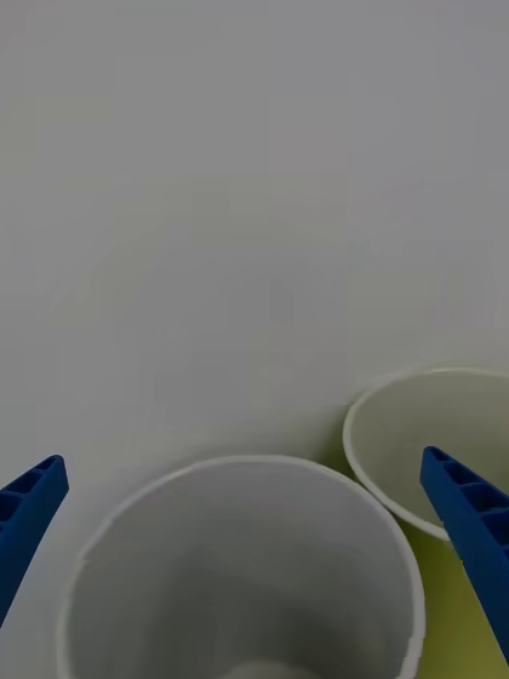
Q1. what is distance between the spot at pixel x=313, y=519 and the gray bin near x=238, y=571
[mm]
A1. About 81 mm.

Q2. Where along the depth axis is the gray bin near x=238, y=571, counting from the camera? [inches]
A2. About 15.2 in.

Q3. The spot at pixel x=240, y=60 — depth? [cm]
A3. About 30.9 cm.

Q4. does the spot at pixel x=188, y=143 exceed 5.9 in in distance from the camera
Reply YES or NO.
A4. YES.

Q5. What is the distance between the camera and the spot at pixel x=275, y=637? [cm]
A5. About 39.7 cm.

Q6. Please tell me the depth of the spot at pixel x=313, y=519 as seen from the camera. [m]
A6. About 0.361 m.

